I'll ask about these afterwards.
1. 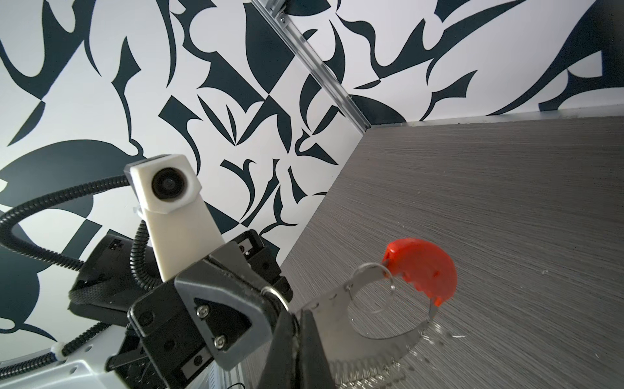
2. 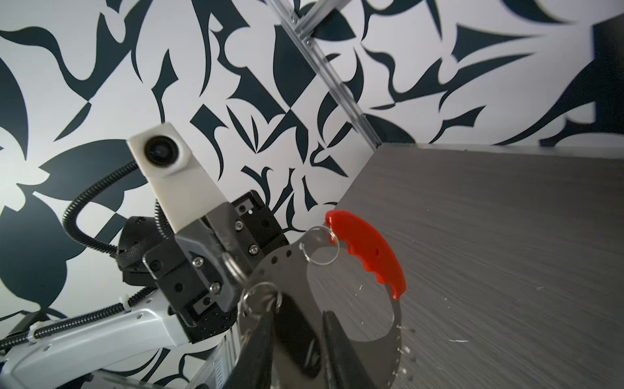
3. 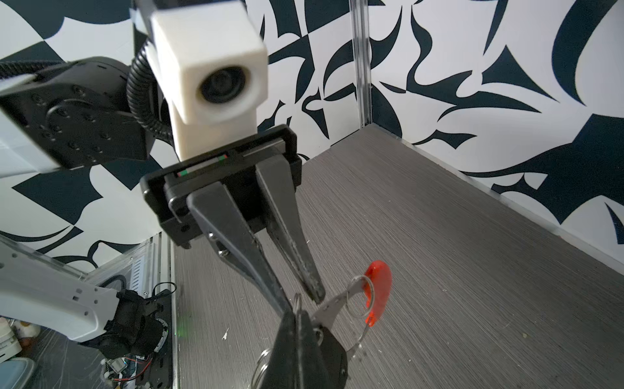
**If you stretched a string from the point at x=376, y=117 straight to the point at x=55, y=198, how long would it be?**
35.9 inches

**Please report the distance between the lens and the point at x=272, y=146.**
6.1 inches

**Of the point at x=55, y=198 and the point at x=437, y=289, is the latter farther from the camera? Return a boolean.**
false

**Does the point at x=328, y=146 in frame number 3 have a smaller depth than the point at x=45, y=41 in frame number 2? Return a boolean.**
false

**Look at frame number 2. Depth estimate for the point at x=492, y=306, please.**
12.3 inches

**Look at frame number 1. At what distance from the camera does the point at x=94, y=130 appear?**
18.7 inches

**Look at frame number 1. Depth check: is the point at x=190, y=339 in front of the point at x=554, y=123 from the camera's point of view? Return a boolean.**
true

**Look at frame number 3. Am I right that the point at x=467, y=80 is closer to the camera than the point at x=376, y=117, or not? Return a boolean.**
true

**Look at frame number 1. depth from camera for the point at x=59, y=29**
16.7 inches

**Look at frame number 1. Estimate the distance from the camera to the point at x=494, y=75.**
14.4 inches

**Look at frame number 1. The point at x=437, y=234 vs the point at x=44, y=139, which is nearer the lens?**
the point at x=437, y=234

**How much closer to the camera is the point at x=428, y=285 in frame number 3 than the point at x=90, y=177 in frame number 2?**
4.4 inches

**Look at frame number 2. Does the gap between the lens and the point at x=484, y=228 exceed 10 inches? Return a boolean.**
true

